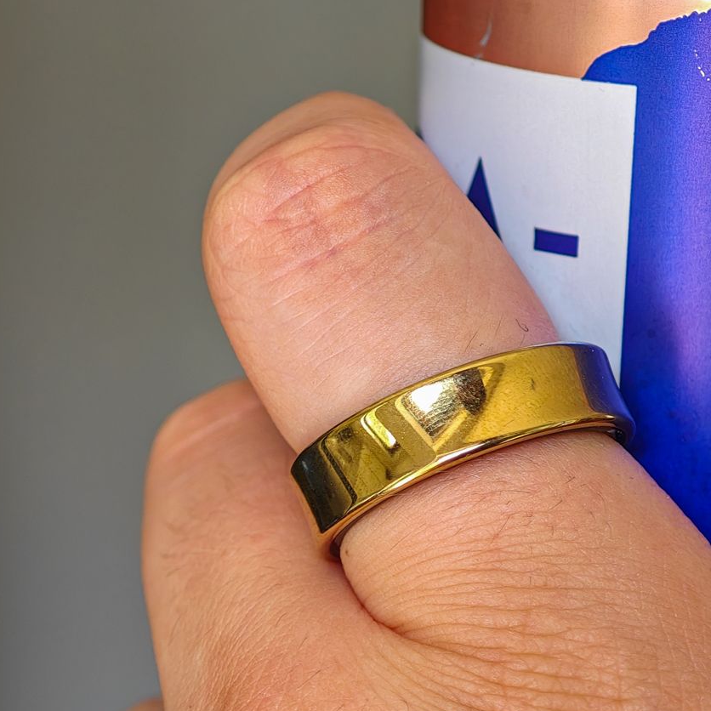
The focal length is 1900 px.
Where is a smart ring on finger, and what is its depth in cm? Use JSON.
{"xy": [454, 425], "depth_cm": 12.5}
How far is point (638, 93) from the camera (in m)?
0.127
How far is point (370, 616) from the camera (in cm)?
13.3
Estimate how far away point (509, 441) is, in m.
0.125
